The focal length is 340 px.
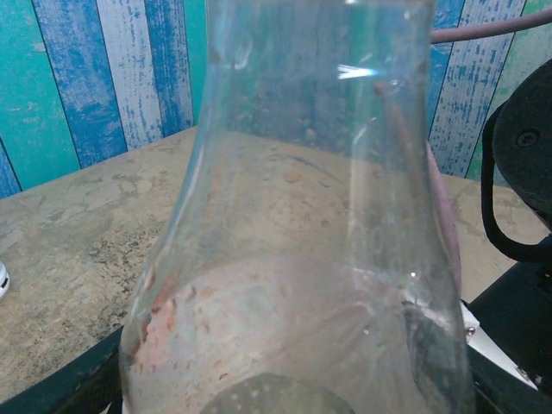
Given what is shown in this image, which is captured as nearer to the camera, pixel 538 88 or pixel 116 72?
pixel 538 88

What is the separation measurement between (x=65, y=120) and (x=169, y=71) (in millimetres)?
237

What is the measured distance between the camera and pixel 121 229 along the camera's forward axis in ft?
1.320

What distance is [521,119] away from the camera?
0.341ft

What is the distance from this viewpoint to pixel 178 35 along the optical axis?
0.668 meters

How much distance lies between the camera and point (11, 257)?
350 mm

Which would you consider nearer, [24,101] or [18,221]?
[18,221]

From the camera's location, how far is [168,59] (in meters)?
0.664

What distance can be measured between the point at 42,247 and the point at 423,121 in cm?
60.7

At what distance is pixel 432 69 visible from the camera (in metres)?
0.582

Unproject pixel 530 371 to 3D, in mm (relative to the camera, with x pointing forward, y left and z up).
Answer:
(135, -103, -67)

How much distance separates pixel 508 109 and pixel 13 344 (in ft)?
1.152

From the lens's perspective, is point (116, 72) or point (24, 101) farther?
point (116, 72)

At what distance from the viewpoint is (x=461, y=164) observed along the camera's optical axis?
62.7cm

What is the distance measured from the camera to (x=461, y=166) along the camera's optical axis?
2.067ft

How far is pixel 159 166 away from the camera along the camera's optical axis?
0.566m

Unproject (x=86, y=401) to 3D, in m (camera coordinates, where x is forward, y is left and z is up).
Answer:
(0.061, 0.035, -0.035)

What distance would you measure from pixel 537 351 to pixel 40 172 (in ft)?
1.978

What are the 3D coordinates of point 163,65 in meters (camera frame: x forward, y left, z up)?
(0.657, 0.224, 0.279)

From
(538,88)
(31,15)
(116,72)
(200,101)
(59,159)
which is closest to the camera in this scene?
(538,88)

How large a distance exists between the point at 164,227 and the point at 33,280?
5.46 inches

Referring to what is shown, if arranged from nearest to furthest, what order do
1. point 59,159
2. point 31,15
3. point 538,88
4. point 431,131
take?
point 538,88
point 31,15
point 59,159
point 431,131

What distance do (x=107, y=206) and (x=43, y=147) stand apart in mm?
161
